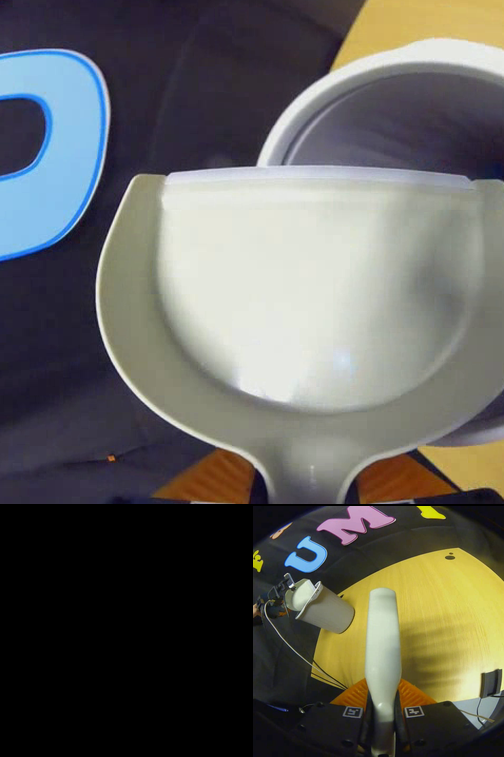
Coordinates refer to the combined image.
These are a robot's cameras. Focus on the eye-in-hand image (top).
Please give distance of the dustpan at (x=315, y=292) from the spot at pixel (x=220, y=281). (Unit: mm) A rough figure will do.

43 mm

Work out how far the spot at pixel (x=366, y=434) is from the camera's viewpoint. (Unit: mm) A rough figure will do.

99 mm

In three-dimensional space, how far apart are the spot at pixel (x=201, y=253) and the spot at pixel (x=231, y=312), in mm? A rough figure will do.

35 mm

